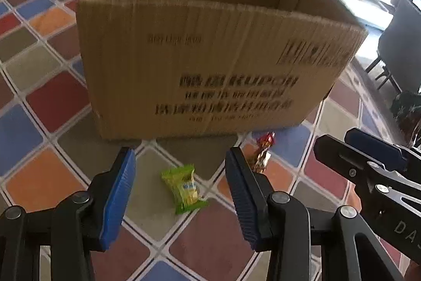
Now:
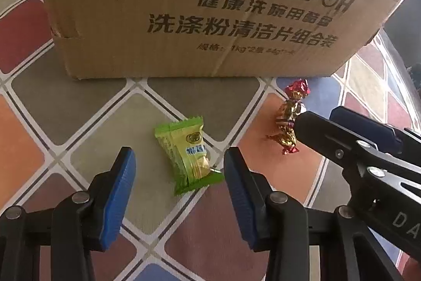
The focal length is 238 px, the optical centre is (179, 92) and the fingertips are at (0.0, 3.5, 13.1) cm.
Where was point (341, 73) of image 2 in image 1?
[312, 120]
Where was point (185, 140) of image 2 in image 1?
[181, 180]
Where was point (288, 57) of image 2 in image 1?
[256, 118]
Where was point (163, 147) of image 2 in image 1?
[167, 184]
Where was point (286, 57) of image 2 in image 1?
[254, 118]
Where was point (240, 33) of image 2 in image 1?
[215, 110]
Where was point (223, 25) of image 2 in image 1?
[203, 107]
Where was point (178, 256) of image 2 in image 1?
[178, 256]
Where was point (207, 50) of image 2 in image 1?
[194, 121]
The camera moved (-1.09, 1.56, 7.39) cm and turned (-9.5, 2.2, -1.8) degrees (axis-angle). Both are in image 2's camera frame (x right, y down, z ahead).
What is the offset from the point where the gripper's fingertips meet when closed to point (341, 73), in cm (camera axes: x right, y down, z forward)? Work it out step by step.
In image 1: (312, 120)
Lens distortion: too large to triangulate
Depth by eye ≈ 21.4 cm
Right of the camera ≈ 17.6 cm
Down from the camera ≈ -2.0 cm
Offset = (right, down, depth) − fingertips = (17.6, -2.0, 21.4) − (0.0, 3.5, 13.1) = (17.6, -5.5, 8.3) cm
If I closed now, would that point be between the fingertips? no
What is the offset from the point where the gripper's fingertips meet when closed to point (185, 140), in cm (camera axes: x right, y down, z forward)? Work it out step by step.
In image 1: (181, 180)
Lens distortion: small
Corrected for the turn = (181, 180) rotated by (9.5, -2.2, 1.8) degrees = (170, 137)
Disparity in x = 170 − 185 = -15 px
Pixels from centre = 170 − 179 = -9 px
Depth = (focal length × move right − pixels from centre × move ahead) ÷ disparity = (238 × (-1.09) − (-9) × 7.39) ÷ (-15) = (-259.42 − (-66.51)) ÷ (-15) = -192.91 ÷ (-15) = 12.9 cm
Right of the camera = (x − centre x) × depth ÷ focal length = (185 − 179) × 12.9 ÷ 238 = 0.3 cm
Down from the camera = (y − centre y) × depth ÷ focal length = (140 − 92) × 12.9 ÷ 238 = 2.6 cm
Offset = (right, down, depth) − fingertips = (0.3, 2.6, 12.9) − (0.0, 3.5, 13.1) = (0.3, -0.9, -0.2) cm
If I closed now, would that point be between the fingertips? yes
